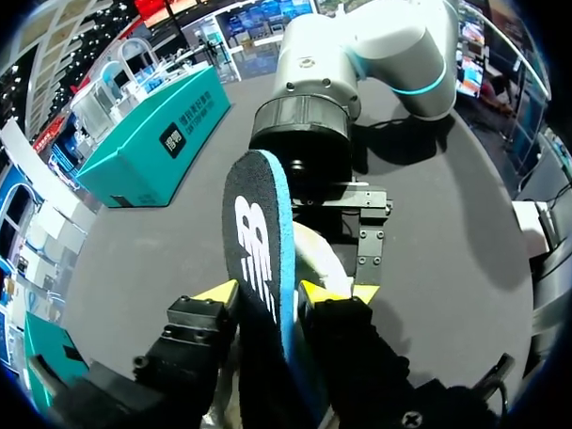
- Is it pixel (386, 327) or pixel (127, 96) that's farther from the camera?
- It would be pixel (127, 96).
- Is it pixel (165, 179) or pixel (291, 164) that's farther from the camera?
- It would be pixel (165, 179).
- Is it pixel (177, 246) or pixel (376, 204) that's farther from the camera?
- It would be pixel (177, 246).
